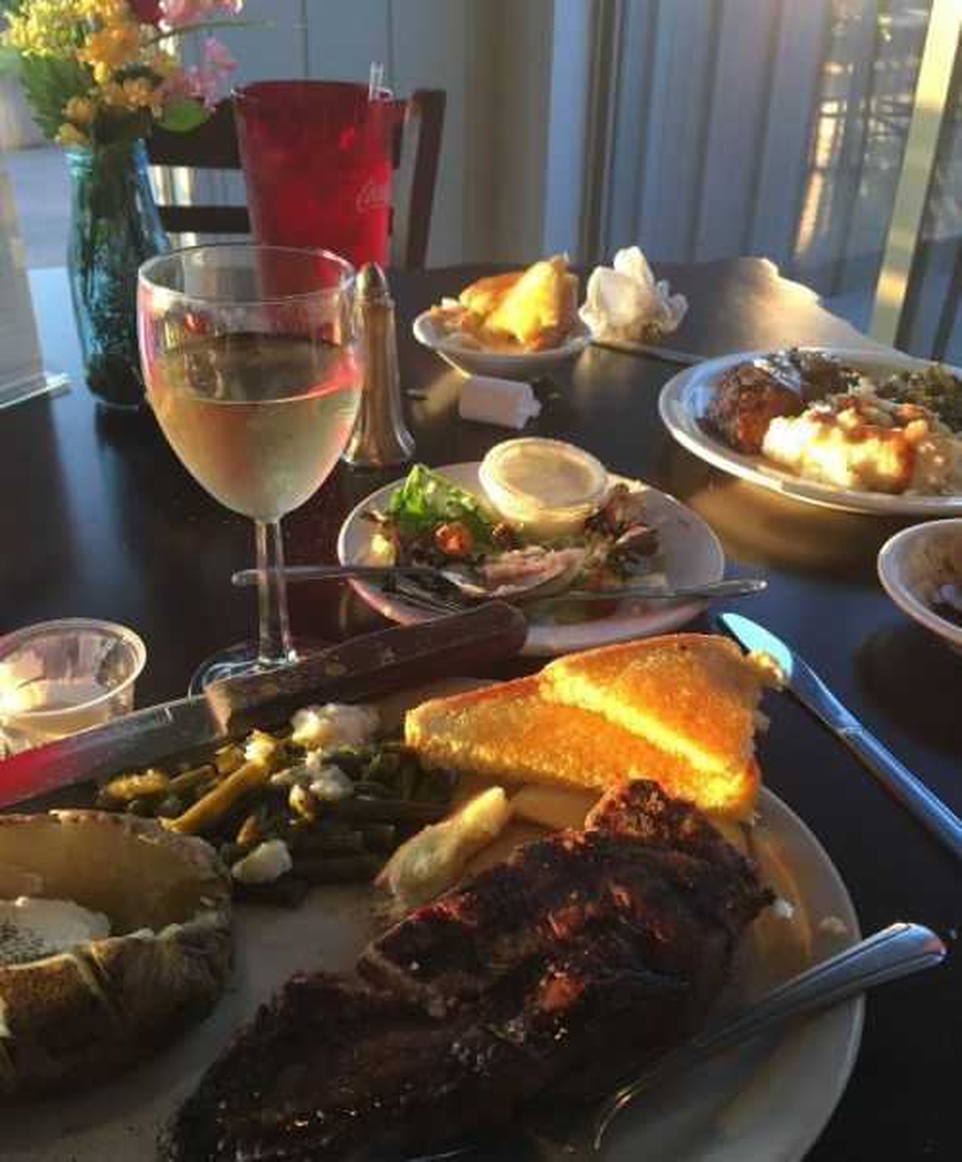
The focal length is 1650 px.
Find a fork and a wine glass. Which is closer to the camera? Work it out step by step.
Fork: at (720, 1037), depth ≈ 44.0 cm
Wine glass: at (253, 393), depth ≈ 53.6 cm
Comparison: 44.0 < 53.6
Closer: fork
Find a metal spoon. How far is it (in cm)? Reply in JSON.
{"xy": [508, 589], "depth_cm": 60.8}
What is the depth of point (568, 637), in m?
0.583
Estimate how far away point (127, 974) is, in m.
0.427
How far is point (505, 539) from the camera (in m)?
0.660
